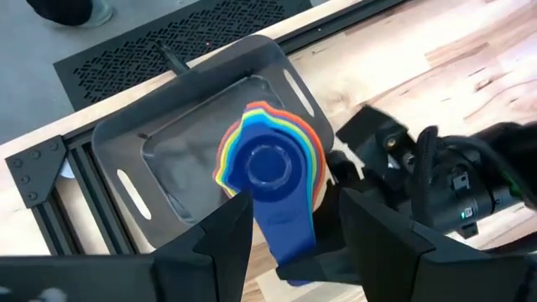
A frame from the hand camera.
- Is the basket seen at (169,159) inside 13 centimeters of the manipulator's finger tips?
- Nope.
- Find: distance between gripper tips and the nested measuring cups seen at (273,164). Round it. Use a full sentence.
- From the end effector fingertips to the nested measuring cups seen at (273,164) it is 3 inches.
